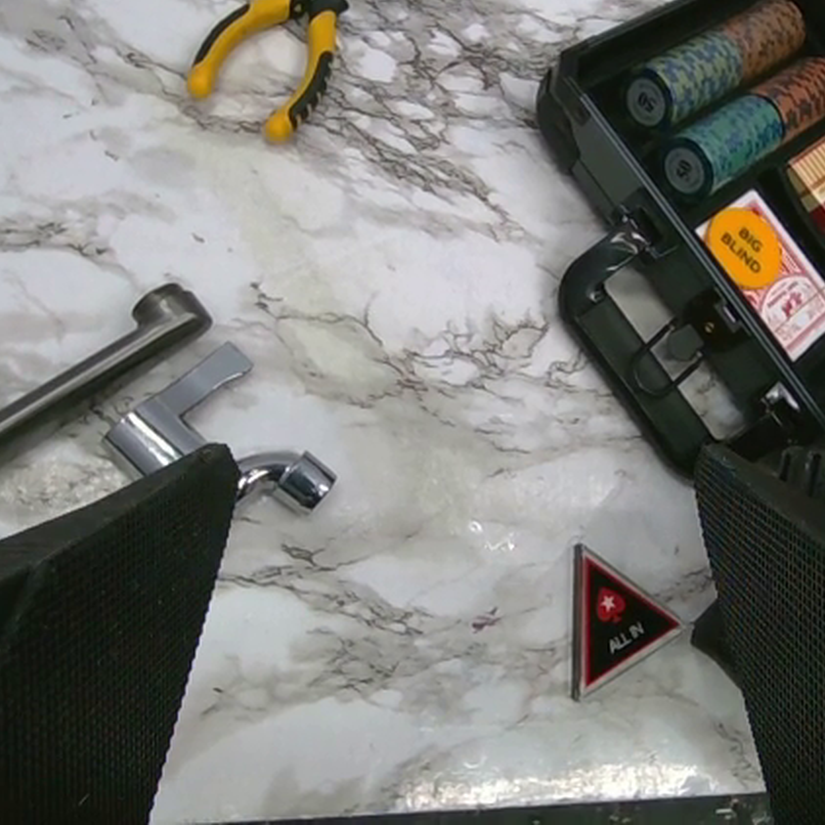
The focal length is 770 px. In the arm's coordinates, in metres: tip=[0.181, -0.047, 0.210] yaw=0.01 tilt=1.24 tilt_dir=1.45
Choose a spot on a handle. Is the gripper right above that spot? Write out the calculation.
Handle: pixel (329, 4)
Going straight down, the gripper lands at: (316, 558)
Gap right in the image ≈ -0.018 m
Gap up in the image ≈ 0.279 m
Image right, in the arm's axes = (cos(yaw), sin(yaw)) = (cos(0.01), sin(0.01)) = (1.000, 0.010)
Image up, in the arm's axes = (-sin(yaw), cos(yaw)) = (-0.010, 1.000)
Move = gap right × image right + gap up × image up = -0.018 × (1.000, 0.010) + 0.279 × (-0.010, 1.000) = (-0.021, 0.279) m
Goal = tip + move = (0.181, -0.047) + (-0.021, 0.279) = (0.160, 0.232) m
Length of the move = √((-0.021)² + 0.279²) = 0.280 m
Lined up (within 0.02 m)? 0.280 ≥ 0.02, so no
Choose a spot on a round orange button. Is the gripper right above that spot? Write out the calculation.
Round orange button: pixel (741, 239)
Going straight down, the gripper lands at: (316, 558)
Gap right in the image ≈ 0.216 m
Gap up in the image ≈ 0.177 m
Image right, in the arm's axes = (cos(yaw), sin(yaw)) = (cos(0.01), sin(0.01)) = (1.000, 0.010)
Image up, in the arm's axes = (-sin(yaw), cos(yaw)) = (-0.010, 1.000)
Move = gap right × image right + gap up × image up = 0.216 × (1.000, 0.010) + 0.177 × (-0.010, 1.000) = (0.214, 0.179) m
Goal = tip + move = (0.181, -0.047) + (0.214, 0.179) = (0.395, 0.132) m
Length of the move = √(0.214² + 0.179²) = 0.279 m
Lined up (within 0.02 m)? 0.279 ≥ 0.02, so no
